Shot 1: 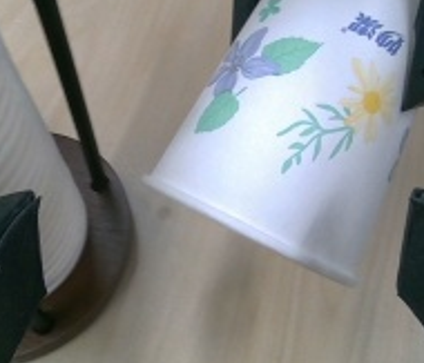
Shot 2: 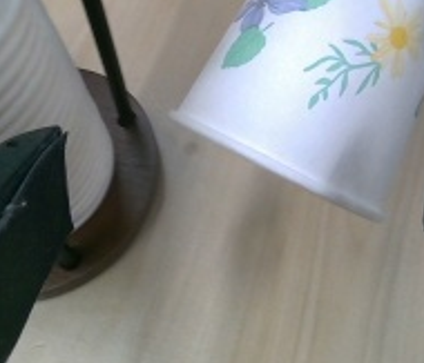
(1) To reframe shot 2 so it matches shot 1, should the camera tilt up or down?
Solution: up
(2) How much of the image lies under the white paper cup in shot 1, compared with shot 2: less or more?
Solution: less
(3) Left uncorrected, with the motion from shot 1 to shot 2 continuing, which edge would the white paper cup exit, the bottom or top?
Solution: top
